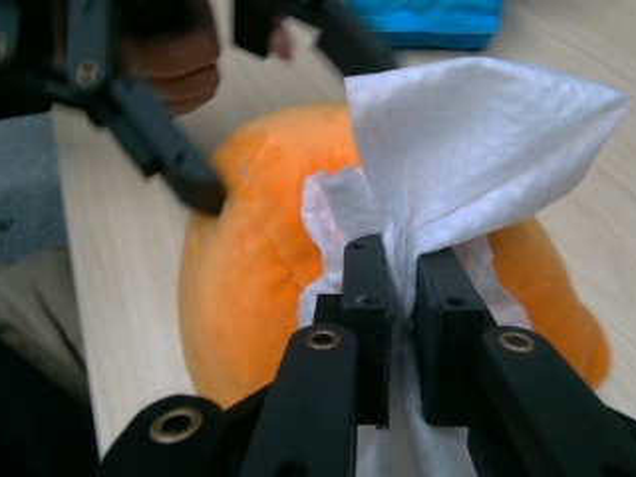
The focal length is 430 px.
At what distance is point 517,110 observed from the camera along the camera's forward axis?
0.283ft

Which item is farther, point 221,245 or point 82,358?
point 82,358

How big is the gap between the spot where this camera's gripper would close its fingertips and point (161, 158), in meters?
0.069

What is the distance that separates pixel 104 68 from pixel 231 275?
0.076 meters

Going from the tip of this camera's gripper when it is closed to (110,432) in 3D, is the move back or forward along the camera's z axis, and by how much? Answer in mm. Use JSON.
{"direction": "forward", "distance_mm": 73}

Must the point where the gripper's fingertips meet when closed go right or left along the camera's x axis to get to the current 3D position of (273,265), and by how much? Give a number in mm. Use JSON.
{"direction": "left", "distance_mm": 28}

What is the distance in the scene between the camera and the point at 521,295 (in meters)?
0.110

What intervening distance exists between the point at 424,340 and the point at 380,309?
1.4cm

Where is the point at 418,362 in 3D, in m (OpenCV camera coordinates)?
(0.020, 0.024, 0.083)

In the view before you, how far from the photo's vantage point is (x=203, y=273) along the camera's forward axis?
0.400 ft

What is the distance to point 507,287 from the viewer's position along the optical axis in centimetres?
10.8

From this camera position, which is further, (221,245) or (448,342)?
(221,245)

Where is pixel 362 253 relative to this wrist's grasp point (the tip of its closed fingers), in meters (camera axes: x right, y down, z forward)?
(-0.008, -0.003, -0.022)

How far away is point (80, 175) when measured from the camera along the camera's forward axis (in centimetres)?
28.4

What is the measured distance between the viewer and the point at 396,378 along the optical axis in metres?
0.084

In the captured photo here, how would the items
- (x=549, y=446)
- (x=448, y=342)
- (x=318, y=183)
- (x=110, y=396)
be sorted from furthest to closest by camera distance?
(x=110, y=396), (x=318, y=183), (x=448, y=342), (x=549, y=446)

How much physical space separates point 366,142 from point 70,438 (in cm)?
26.8

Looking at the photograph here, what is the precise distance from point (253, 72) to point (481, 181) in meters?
0.283

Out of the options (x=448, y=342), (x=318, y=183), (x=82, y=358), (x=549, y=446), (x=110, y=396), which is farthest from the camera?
(x=82, y=358)

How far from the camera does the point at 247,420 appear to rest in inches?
2.48

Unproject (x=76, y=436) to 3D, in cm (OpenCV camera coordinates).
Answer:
(-14.3, 11.8, 26.7)

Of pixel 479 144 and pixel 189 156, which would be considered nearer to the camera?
pixel 479 144

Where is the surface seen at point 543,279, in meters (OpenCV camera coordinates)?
(0.062, 0.011, 0.115)

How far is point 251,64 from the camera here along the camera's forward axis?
343mm

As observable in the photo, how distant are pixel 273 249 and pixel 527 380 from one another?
0.218 ft

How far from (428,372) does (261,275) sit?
0.048 m

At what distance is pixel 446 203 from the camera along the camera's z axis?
93 millimetres
